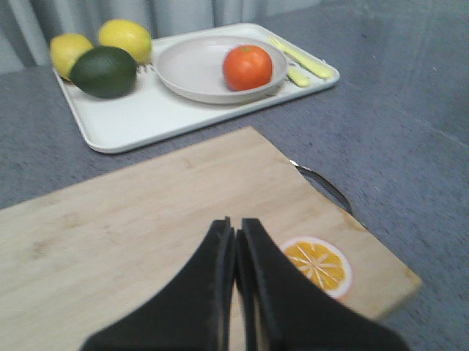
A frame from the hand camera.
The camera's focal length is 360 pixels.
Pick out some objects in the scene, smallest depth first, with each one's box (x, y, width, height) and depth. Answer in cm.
- orange slice: [281, 236, 71, 62]; 28.2 cm
- wooden cutting board: [0, 128, 421, 223]; 28.6 cm
- black curved handle utensil: [289, 159, 63, 56]; 38.8 cm
- green avocado: [69, 46, 68, 53]; 46.5 cm
- white tray: [54, 23, 285, 131]; 47.6 cm
- red tomato: [223, 45, 50, 46]; 47.6 cm
- yellow lemon: [50, 34, 43, 46]; 49.7 cm
- yellow lemon: [98, 19, 54, 45]; 53.9 cm
- gray plate: [156, 36, 132, 69]; 58.2 cm

